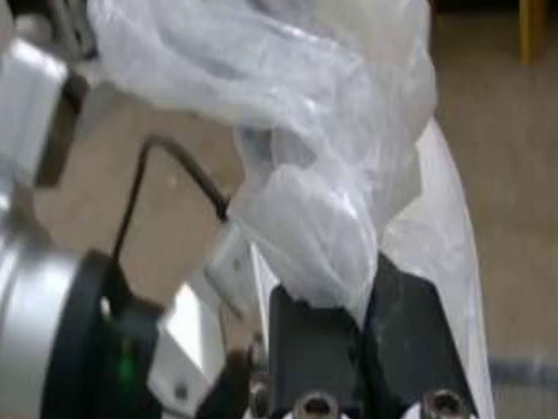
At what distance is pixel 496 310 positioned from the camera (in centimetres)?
84.5

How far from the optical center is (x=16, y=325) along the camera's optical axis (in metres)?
0.238

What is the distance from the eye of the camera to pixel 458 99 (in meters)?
1.321

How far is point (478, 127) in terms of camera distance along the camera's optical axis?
1.216 metres

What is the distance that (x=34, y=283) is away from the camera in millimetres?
245

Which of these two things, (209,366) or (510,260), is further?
(510,260)

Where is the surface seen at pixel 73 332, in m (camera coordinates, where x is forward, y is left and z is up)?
(0.239, 0.084, -0.038)

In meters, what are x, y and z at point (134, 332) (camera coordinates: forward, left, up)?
(0.250, 0.062, -0.040)

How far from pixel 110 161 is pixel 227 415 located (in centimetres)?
147.8

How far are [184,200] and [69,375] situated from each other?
3.757ft

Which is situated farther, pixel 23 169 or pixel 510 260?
pixel 510 260

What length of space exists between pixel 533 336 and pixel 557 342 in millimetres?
31

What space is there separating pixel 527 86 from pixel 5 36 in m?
1.665

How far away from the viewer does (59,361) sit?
237 mm

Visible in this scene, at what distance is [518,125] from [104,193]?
38.84 inches

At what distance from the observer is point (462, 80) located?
54.47 inches

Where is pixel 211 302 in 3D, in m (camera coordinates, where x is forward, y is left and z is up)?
(0.255, 0.030, -0.031)

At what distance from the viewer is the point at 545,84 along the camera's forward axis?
1.260 meters

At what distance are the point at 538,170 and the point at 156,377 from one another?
3.177ft

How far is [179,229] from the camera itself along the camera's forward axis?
4.183 ft
